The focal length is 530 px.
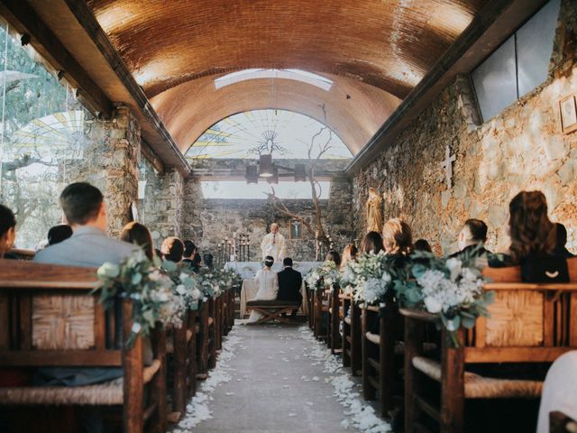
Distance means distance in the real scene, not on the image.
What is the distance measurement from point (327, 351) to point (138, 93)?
4.64 meters

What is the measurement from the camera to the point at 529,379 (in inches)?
111

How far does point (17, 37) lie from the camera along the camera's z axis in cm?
528

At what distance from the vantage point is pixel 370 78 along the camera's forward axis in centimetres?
979

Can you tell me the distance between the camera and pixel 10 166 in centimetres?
541

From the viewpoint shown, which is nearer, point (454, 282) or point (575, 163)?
point (454, 282)

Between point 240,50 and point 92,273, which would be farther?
point 240,50

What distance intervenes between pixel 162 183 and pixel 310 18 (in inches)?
316

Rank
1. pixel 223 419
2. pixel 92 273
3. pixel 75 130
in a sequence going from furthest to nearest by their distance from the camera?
pixel 75 130, pixel 223 419, pixel 92 273

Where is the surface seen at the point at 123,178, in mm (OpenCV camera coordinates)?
(-2537, -588, 8117)

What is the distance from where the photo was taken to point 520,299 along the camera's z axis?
264 cm

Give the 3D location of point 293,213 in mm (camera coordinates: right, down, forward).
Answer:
(159, -101, 16953)

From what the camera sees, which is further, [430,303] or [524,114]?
[524,114]

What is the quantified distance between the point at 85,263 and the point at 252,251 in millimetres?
14097

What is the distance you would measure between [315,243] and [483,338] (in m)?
14.0

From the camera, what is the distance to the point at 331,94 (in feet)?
46.2

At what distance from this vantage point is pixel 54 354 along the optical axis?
250 centimetres

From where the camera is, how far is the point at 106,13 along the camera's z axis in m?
6.21

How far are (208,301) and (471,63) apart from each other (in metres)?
4.71

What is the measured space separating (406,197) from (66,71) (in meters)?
6.65

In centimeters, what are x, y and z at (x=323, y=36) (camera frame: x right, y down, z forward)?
(54, -279, 821)

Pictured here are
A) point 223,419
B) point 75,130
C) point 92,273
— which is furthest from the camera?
point 75,130

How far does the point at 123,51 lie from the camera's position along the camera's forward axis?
23.9 ft
